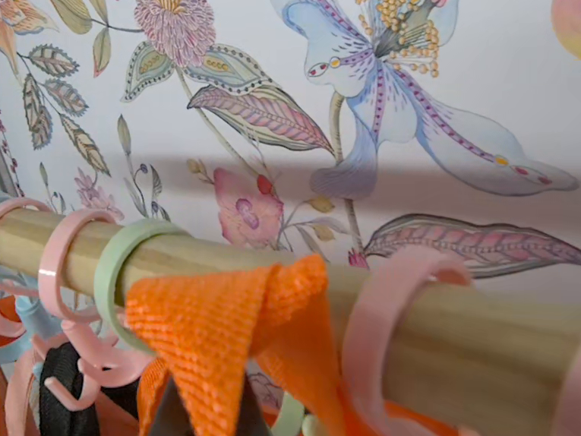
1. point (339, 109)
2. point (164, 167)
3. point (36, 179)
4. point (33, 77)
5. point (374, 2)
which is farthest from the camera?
point (36, 179)

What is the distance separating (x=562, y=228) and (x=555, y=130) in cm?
6.4

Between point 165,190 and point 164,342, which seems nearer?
point 164,342

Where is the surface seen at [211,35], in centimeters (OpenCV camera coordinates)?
(-7.0, -15.0, 42.5)

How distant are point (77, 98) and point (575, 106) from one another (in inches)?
19.73

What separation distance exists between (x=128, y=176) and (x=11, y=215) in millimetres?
370

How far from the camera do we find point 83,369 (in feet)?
0.905

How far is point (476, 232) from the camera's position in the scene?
1.307ft

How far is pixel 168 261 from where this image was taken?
0.560 ft

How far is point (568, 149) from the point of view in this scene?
33.6 cm

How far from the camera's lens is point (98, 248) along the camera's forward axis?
0.625ft

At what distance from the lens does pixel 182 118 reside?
497 mm

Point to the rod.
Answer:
(534,374)

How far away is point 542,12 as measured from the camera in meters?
0.298

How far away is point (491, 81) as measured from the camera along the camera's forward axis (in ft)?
1.096

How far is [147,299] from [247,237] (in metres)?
0.442

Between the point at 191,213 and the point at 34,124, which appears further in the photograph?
the point at 34,124

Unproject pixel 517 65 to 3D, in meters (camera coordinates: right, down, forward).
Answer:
(0.133, -0.088, 0.322)
